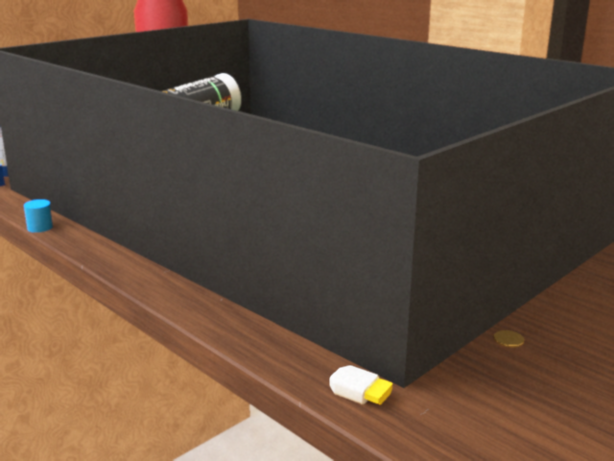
nearer the camera? the plug at (360, 385) or the coin at (508, 338) the plug
What distance is there between the coin at (508, 338) and point (429, 84) in millimetres? No need to be exact. approx. 420 mm
How far is the cylinder at (38, 215) from where the picture was taken in millimetres? No need to be exact. approx. 778 mm
distance from camera to point (302, 233) in millimetres? No need to be exact. approx. 556 mm
How far do you reckon the plug at (360, 385) is from the cylinder at (38, 215) in millimetres? No need to be exact. approx. 436 mm
Tell me how much more distant point (40, 109) is than point (351, 351). [millimetres] No need to be exact. approx. 239 mm
Can you tell how far point (429, 84) is from the camera in millimetres? No need to be exact. approx. 912 mm
How far off is point (342, 22) from point (389, 58) in millimetres? No need to be exact. approx. 3334 mm
